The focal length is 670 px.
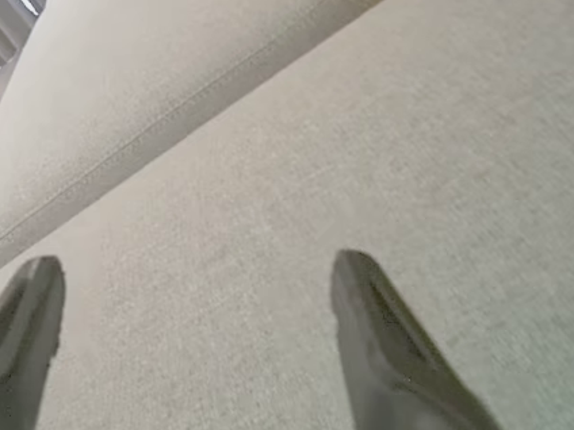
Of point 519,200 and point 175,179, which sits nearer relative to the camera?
point 519,200

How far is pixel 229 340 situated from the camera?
0.25 metres

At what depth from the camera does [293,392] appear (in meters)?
0.22

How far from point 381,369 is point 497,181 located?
0.550 ft

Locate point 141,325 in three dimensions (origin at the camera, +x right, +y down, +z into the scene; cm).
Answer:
(-6.4, 4.9, 28.9)

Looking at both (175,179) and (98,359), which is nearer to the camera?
(98,359)

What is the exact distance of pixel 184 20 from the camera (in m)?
0.69

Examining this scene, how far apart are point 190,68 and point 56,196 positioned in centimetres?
18.3

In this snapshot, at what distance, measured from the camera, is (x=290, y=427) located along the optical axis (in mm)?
211

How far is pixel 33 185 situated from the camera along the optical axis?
0.65 meters

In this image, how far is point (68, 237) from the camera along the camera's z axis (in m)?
0.42

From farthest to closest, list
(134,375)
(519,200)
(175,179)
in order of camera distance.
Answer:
(175,179)
(134,375)
(519,200)

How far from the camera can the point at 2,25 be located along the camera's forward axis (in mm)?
3548

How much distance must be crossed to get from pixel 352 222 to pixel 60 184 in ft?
1.49

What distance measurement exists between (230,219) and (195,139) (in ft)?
0.44

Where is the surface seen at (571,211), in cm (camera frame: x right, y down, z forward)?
(8.5, -0.1, 21.6)

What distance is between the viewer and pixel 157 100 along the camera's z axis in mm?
627

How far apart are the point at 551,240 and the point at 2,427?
0.18 meters

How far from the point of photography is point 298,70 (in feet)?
1.37

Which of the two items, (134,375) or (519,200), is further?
(134,375)

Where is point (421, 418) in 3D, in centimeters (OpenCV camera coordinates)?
(1.5, 2.3, 7.9)

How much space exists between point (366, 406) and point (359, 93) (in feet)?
0.86

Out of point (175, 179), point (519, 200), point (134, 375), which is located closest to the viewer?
point (519, 200)
